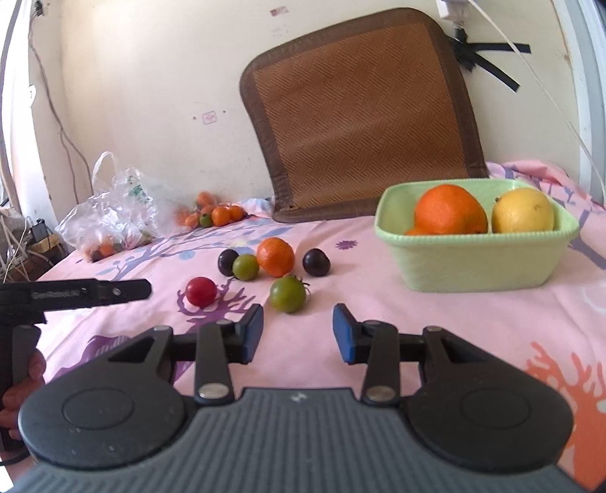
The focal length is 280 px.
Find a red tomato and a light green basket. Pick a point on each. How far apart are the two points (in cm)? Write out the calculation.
Red tomato: at (201, 291), depth ≈ 24.7 cm
Light green basket: at (473, 261), depth ≈ 16.6 cm
Offset in the image plane ≈ 21.1 cm
Depth offset = 24.7 − 16.6 = 8.1 cm
Distance = √(offset in the image plane² + depth offset²) = √(21.1² + 8.1²) = 22.6 cm
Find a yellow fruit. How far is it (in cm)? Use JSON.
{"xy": [522, 210], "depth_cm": 16.8}
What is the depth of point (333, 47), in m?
0.389
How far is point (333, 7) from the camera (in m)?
0.367
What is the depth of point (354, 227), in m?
0.363
